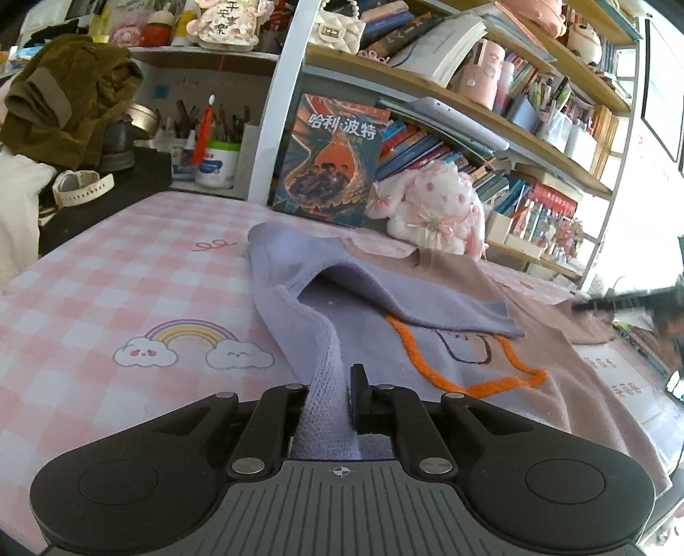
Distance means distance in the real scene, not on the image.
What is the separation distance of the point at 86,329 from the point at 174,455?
0.180 metres

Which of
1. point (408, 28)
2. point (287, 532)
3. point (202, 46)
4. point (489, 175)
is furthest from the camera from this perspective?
point (489, 175)

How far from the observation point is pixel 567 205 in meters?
0.761

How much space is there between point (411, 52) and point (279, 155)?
1.183 feet

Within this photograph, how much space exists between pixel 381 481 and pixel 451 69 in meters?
0.678

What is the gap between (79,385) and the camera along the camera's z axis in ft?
0.428

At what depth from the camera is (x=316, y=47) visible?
0.472 m

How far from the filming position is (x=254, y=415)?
79mm

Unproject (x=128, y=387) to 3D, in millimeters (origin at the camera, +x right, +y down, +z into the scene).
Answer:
(-122, 52, 146)

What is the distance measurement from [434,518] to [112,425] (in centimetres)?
15.6

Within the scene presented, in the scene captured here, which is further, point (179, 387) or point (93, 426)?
point (179, 387)

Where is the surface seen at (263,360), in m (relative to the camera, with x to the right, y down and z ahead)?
(-0.053, 0.044, 0.206)

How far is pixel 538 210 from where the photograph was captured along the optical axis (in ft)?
2.437

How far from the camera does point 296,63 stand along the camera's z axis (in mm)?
469

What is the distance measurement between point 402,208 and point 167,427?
1.902 feet

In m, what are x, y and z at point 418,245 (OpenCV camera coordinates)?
(0.144, -0.093, 0.590)

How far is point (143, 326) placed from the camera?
0.640 ft

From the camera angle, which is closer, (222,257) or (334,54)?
(222,257)

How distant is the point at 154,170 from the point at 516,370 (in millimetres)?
628

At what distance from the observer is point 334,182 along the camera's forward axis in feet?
1.803

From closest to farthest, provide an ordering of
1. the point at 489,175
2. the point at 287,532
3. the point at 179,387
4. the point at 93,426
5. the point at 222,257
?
1. the point at 287,532
2. the point at 93,426
3. the point at 179,387
4. the point at 222,257
5. the point at 489,175

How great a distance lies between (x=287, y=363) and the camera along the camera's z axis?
0.687 ft

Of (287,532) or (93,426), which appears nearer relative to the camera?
(287,532)
